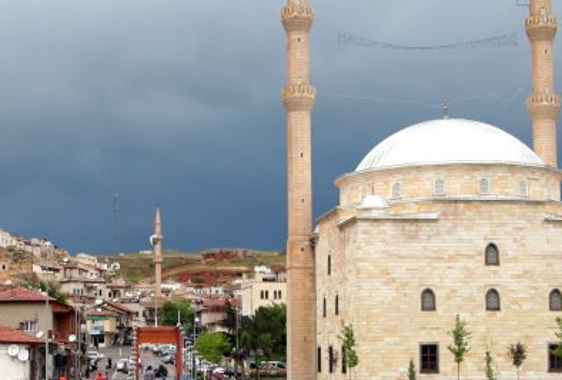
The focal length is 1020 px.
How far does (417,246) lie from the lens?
39647 millimetres

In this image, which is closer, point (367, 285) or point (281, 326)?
point (367, 285)

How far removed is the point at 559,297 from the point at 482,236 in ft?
12.9

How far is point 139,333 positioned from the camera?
35.3m

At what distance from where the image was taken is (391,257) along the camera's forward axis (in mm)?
39352

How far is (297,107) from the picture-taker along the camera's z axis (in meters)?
43.1

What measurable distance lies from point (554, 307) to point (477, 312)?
3251mm

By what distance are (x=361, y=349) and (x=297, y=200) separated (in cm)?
830

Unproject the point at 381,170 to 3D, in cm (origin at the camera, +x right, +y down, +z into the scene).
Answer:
(416, -76, 4362)

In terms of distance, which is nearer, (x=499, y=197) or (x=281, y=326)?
(x=499, y=197)

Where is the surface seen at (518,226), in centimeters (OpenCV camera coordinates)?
(916, 147, 4082)

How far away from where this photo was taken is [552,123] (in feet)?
151

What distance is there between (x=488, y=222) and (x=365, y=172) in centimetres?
610

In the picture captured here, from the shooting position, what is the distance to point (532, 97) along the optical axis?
1820 inches

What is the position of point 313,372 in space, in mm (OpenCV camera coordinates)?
(1392, 7927, 44309)

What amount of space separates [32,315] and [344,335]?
14665 millimetres

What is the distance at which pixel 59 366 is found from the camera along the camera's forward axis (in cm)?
5028

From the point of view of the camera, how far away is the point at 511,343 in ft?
130

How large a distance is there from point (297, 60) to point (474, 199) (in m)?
9.39

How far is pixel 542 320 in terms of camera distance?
40.5 metres
